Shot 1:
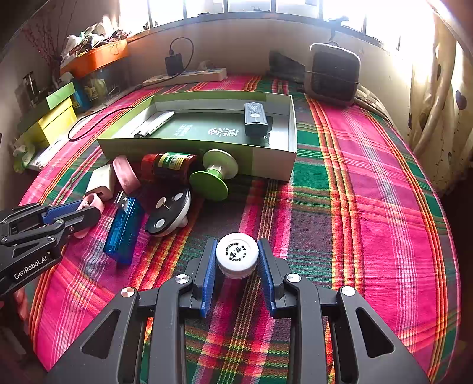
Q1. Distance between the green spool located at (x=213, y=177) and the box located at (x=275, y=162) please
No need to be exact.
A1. 6 cm

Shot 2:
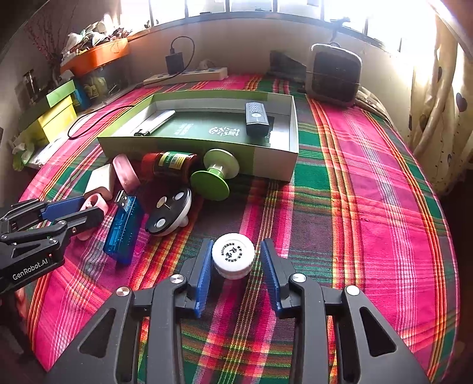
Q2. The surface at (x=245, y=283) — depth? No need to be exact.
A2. 11 cm

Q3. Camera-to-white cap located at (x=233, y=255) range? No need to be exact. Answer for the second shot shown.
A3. 11 cm

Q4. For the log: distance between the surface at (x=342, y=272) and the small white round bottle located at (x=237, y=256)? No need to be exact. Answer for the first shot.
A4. 8 cm

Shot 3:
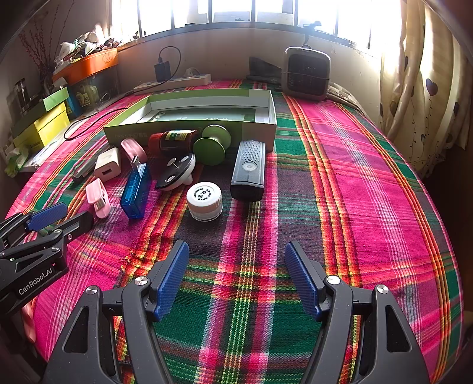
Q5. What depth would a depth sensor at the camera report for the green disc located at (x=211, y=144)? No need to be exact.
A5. 17 cm

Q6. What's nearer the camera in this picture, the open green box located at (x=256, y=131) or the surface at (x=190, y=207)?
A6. The surface at (x=190, y=207)

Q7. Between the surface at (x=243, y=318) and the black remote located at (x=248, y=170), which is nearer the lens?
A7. The surface at (x=243, y=318)

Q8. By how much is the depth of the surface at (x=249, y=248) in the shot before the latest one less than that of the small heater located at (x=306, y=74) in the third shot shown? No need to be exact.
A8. 21 cm

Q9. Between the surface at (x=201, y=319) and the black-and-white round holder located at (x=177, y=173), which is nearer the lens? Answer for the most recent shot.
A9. The surface at (x=201, y=319)

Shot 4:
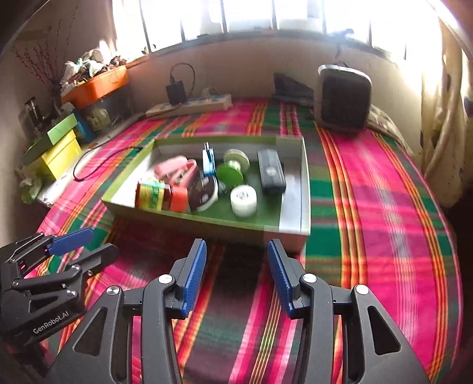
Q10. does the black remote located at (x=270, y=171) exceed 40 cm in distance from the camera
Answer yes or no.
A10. No

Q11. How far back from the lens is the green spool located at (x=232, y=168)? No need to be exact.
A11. 20 cm

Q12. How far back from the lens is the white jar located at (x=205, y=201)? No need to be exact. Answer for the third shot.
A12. 13 cm

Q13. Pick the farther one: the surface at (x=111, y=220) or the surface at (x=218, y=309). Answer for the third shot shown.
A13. The surface at (x=111, y=220)

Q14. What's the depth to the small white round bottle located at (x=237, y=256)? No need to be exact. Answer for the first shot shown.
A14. 11 cm

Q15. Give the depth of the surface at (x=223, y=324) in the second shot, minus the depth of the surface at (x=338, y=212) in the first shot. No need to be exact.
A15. -5 cm

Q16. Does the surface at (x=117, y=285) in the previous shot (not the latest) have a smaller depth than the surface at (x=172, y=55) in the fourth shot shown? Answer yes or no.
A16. Yes

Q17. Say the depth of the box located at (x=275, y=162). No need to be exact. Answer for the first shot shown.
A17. 15 cm

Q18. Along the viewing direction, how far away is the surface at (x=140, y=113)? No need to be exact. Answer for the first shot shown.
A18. 25 cm

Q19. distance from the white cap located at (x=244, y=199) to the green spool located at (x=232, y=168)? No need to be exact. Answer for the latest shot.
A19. 4 cm

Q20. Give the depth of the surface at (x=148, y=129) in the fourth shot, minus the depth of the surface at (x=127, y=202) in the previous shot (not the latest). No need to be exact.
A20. 29 cm

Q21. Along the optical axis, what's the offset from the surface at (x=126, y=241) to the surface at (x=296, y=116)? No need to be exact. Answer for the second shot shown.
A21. 7 cm

